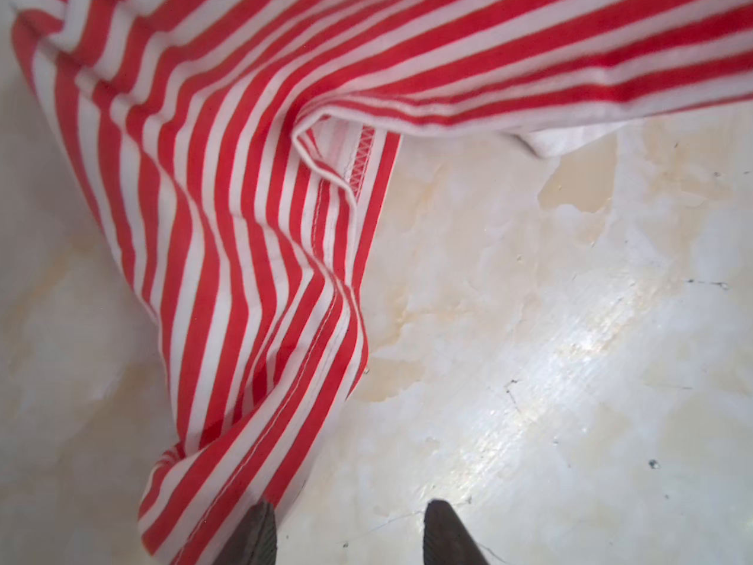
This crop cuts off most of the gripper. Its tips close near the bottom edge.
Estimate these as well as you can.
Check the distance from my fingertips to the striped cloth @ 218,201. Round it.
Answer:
4 in
